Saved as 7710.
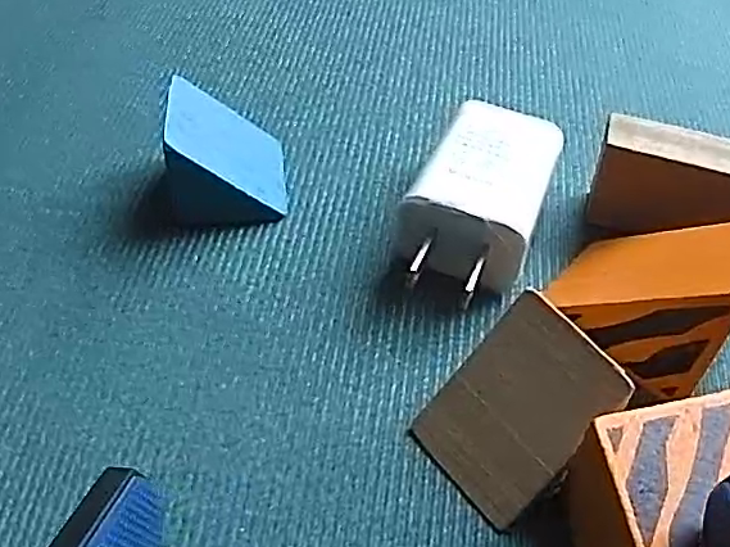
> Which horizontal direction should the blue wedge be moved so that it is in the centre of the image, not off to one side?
right
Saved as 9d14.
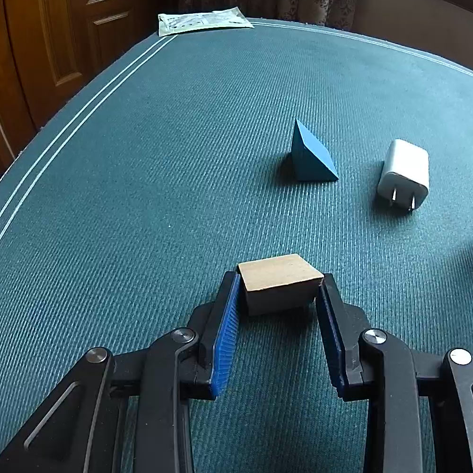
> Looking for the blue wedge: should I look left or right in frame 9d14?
right
